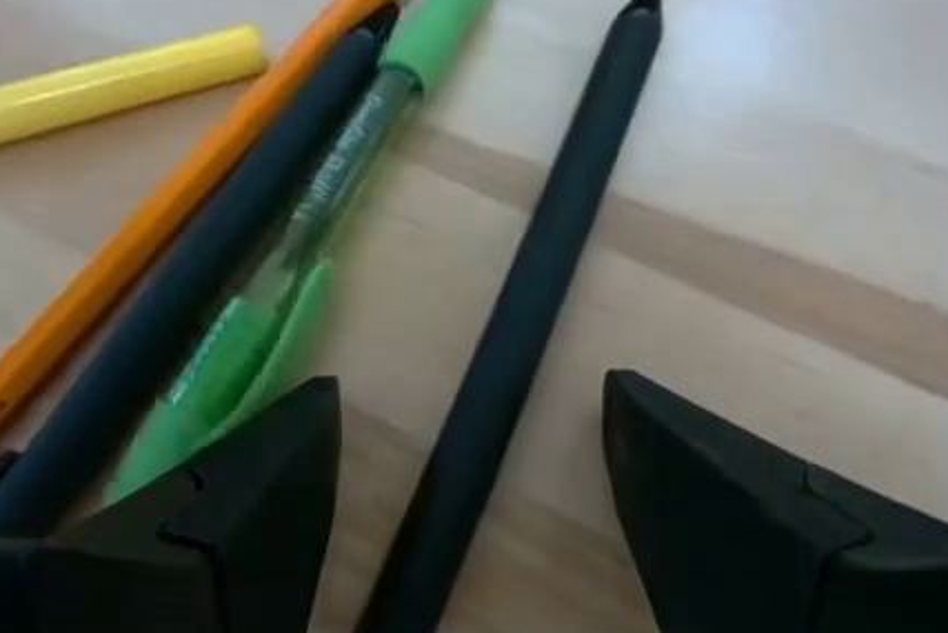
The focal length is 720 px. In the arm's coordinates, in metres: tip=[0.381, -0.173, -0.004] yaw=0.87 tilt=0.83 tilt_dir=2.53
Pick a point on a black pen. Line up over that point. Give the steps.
Black pen: at (527, 300)
Going straight down, the gripper lands at: (475, 411)
Error right in the picture ≈ 0.008 m
Error up in the picture ≈ 0.016 m
Picture right, in the arm's axes = (cos(yaw), sin(yaw)) = (cos(0.87), sin(0.87)) = (0.645, 0.764)
Picture up, in the arm's axes = (-sin(yaw), cos(yaw)) = (-0.764, 0.645)
Move = error right × picture right + error up × picture up = 0.008 × (0.645, 0.764) + 0.016 × (-0.764, 0.645) = (-0.007, 0.016) m
New position = tip + move = (0.381, -0.173) + (-0.007, 0.016) = (0.374, -0.157) m
Distance to move = √((-0.007)² + 0.016²) = 0.017 m
Lined up before moving (within 0.02 m)? 0.017 < 0.02, so yes
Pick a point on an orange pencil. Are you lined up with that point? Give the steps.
Orange pencil: at (160, 234)
Going straight down, the gripper lands at: (475, 411)
Error right in the picture ≈ -0.053 m
Error up in the picture ≈ 0.030 m
Picture right, in the arm's axes = (cos(yaw), sin(yaw)) = (cos(0.87), sin(0.87)) = (0.645, 0.764)
Picture up, in the arm's axes = (-sin(yaw), cos(yaw)) = (-0.764, 0.645)
Move = error right × picture right + error up × picture up = -0.053 × (0.645, 0.764) + 0.030 × (-0.764, 0.645) = (-0.057, -0.021) m
New position = tip + move = (0.381, -0.173) + (-0.057, -0.021) = (0.324, -0.194) m
Distance to move = √((-0.057)² + (-0.021)²) = 0.061 m
Lined up (within 0.02 m)? 0.061 ≥ 0.02, so no
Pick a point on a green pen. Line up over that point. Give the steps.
Green pen: at (360, 167)
Going straight down, the gripper lands at: (475, 411)
Error right in the picture ≈ -0.018 m
Error up in the picture ≈ 0.042 m
Picture right, in the arm's axes = (cos(yaw), sin(yaw)) = (cos(0.87), sin(0.87)) = (0.645, 0.764)
Picture up, in the arm's axes = (-sin(yaw), cos(yaw)) = (-0.764, 0.645)
Move = error right × picture right + error up × picture up = -0.018 × (0.645, 0.764) + 0.042 × (-0.764, 0.645) = (-0.044, 0.013) m
New position = tip + move = (0.381, -0.173) + (-0.044, 0.013) = (0.337, -0.160) m
Distance to move = √((-0.044)² + 0.013²) = 0.046 m
Lined up before moving (within 0.02 m)? 0.046 ≥ 0.02, so no
